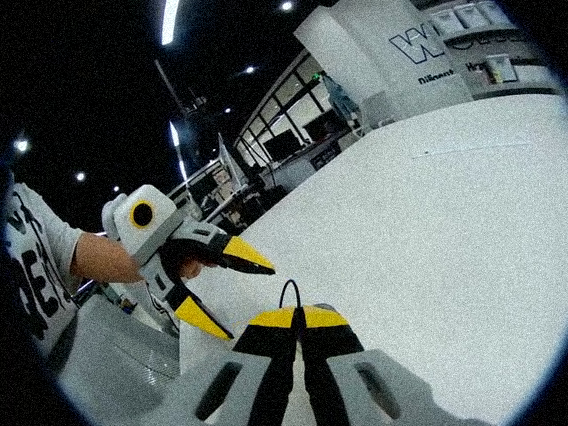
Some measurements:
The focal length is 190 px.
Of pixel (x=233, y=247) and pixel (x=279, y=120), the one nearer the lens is pixel (x=233, y=247).
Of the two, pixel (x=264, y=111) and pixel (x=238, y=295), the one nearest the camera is pixel (x=238, y=295).
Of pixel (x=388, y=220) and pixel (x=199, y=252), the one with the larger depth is pixel (x=388, y=220).
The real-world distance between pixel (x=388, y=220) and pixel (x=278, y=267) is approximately 0.180 m.
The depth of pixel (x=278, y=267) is 0.293 m.
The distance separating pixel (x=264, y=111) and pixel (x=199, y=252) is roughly 4.914 m.
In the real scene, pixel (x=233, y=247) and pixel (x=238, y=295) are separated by 0.169 m, point to point.
